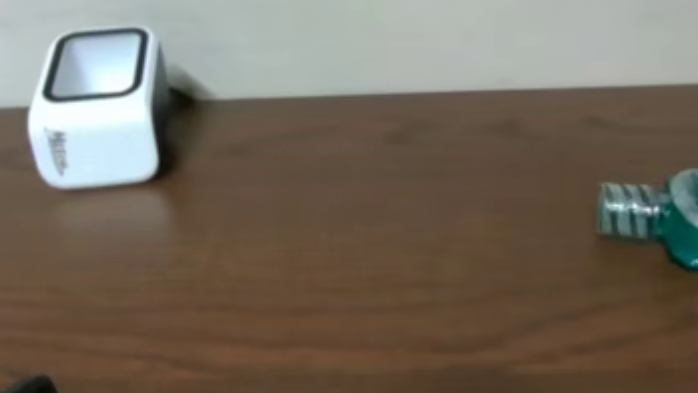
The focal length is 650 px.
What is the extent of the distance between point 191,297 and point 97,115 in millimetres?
175

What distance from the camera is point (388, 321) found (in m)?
0.354

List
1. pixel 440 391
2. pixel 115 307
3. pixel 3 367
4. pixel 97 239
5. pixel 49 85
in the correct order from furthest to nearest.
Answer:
1. pixel 49 85
2. pixel 97 239
3. pixel 115 307
4. pixel 3 367
5. pixel 440 391

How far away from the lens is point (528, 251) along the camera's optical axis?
15.57 inches

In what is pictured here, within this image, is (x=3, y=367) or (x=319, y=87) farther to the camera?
(x=319, y=87)

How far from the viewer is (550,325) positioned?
340mm

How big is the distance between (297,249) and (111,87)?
203 mm

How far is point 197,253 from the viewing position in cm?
42.3

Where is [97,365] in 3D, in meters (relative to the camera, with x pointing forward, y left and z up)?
(0.344, 0.130, -0.088)

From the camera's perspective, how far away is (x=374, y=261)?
0.401m

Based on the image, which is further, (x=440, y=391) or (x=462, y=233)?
(x=462, y=233)

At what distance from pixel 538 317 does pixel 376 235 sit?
0.400 feet

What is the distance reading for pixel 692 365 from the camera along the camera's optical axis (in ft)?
1.007

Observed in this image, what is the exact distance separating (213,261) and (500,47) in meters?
0.334

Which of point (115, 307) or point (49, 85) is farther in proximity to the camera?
point (49, 85)

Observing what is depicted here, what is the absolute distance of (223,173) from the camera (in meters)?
0.510

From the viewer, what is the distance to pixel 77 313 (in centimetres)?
38.2

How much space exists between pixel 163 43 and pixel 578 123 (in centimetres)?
37.9

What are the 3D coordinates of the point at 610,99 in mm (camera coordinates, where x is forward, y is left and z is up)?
(572, -235, 87)

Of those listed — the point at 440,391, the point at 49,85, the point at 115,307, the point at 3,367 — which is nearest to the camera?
the point at 440,391

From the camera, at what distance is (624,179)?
0.457 meters

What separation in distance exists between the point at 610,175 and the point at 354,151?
0.197 m

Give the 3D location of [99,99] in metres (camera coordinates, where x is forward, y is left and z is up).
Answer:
(0.484, 0.182, 0.071)
